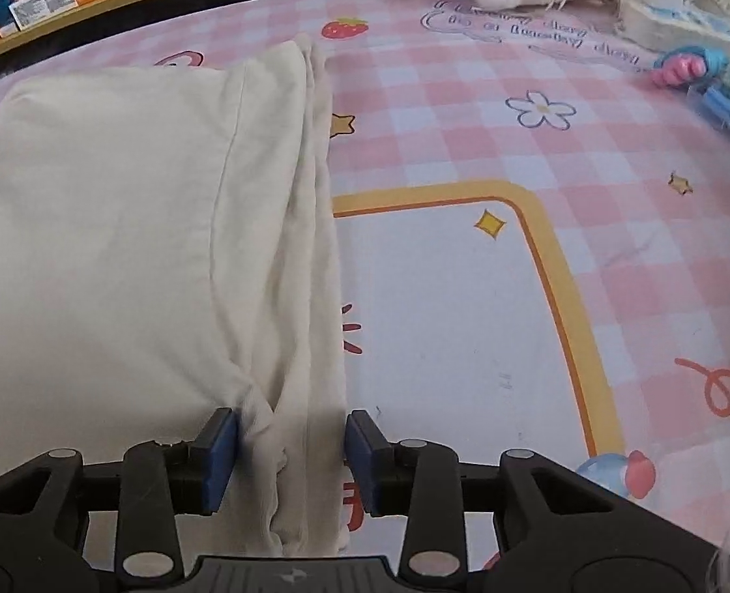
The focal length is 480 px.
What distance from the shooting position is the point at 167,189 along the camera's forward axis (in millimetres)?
221

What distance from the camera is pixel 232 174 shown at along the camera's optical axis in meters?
0.219

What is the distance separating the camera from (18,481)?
0.065 meters

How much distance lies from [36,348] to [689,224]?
314mm

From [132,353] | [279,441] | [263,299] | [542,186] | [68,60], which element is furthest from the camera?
[68,60]

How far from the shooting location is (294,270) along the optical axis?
0.618 feet

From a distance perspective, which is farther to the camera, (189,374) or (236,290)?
(236,290)

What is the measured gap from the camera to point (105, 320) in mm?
168

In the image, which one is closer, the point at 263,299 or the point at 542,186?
the point at 263,299

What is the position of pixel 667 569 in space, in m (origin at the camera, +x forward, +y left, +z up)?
(0.050, -0.044, -0.037)

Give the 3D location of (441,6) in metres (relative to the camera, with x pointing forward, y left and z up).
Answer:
(0.367, -0.076, 0.250)

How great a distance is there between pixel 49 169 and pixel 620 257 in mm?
317

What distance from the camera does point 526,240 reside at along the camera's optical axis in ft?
0.703

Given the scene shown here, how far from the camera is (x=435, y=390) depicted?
0.583ft

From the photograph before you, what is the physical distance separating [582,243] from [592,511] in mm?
165

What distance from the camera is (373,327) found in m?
0.195

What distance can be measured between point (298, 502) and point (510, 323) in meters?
0.110

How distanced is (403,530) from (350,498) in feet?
0.064

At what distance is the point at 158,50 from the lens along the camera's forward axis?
37.6cm

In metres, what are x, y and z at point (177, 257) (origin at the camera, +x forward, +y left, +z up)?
(0.190, 0.077, 0.016)

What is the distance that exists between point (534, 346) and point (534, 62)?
0.228 meters

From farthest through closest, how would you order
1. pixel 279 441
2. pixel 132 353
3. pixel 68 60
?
pixel 68 60, pixel 132 353, pixel 279 441

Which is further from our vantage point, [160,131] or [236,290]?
[160,131]
